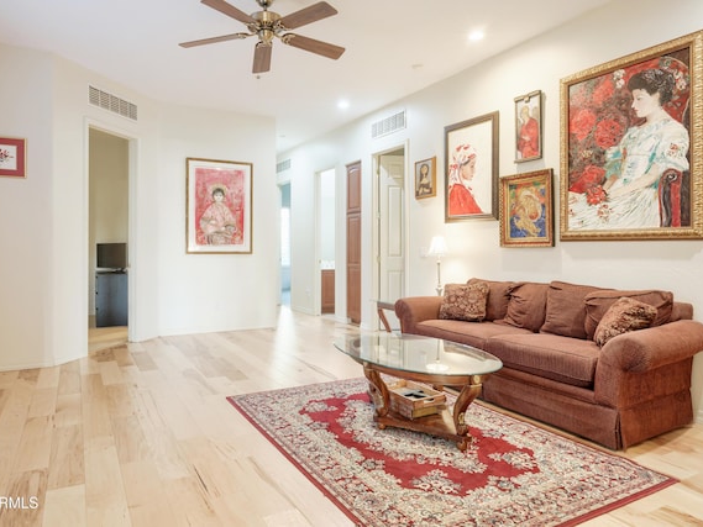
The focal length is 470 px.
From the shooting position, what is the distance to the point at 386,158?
6.50 metres

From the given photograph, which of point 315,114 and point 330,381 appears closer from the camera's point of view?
point 330,381

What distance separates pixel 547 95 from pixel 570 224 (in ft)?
3.77

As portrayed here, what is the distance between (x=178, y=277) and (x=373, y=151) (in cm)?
309

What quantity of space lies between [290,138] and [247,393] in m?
5.35

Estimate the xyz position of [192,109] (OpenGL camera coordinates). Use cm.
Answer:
(-210, 203, -615)

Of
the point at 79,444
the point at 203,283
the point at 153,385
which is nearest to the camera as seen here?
the point at 79,444

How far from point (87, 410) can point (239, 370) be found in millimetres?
1359

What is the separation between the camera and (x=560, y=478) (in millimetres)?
2279

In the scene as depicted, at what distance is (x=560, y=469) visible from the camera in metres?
2.37

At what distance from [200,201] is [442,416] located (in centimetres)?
454

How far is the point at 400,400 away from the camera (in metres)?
2.87

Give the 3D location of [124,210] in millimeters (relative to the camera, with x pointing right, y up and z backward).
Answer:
(-3623, 846, -7424)

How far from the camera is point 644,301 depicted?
3091mm

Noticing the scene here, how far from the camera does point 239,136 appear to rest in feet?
21.2

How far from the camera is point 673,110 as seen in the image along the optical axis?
3210mm

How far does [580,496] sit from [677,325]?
1.42 m

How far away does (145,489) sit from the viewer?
2.15 metres

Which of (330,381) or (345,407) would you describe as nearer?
(345,407)

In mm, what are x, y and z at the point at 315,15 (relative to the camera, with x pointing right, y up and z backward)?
(-236, 1632, -3081)

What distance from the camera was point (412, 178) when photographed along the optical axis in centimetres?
569

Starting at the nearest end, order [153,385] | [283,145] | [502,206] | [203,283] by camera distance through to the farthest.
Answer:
[153,385]
[502,206]
[203,283]
[283,145]
